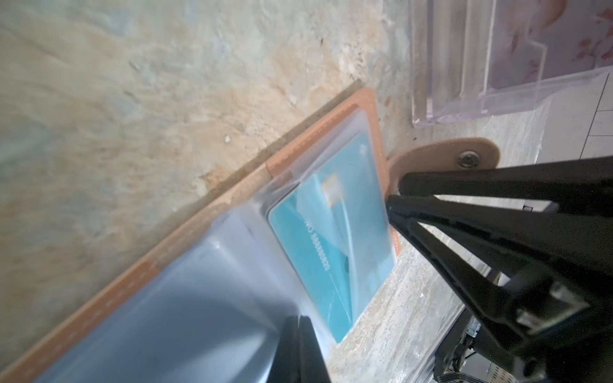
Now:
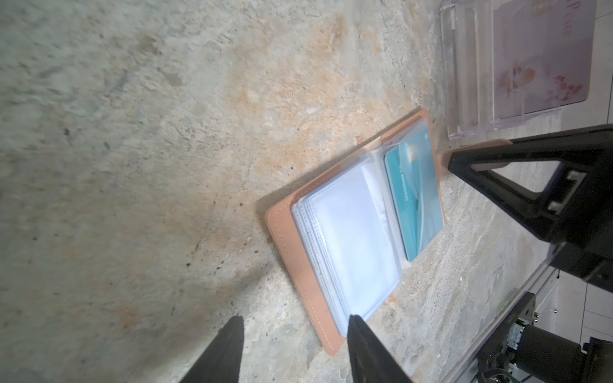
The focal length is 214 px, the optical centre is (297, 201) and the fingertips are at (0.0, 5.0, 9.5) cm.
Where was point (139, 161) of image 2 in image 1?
out of view
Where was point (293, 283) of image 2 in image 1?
out of view
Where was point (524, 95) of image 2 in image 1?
[543, 49]
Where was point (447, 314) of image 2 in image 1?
[402, 339]
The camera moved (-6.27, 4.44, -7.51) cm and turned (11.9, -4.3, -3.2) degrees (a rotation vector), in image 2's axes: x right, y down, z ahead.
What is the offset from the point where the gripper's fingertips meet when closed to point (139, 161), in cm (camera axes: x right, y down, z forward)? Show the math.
Match in image 1: out of view, so can't triangulate
Depth ~ 8.3 cm
Right of the camera = (x - centre x) * depth / focal length = (139 - 297) * 8.3 / 214 = -6.1 cm
Down from the camera = (y - centre y) * depth / focal length = (161 - 201) * 8.3 / 214 = -1.6 cm
Offset = (right, down, depth) - fingertips = (-6.1, -1.6, 8.3) - (0.0, 5.0, 9.5) = (-6.1, -6.6, -1.2) cm
Between the fingers? no
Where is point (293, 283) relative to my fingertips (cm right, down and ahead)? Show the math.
Match in image 1: out of view, so can't triangulate
Depth ~ 12.3 cm
Right of the camera ~ -0.2 cm
Down from the camera ~ 4.4 cm
Offset = (right, down, depth) - fingertips = (-0.2, 4.4, 12.3) - (0.0, 5.0, 9.5) = (-0.2, -0.6, 2.8) cm
Between the fingers? no
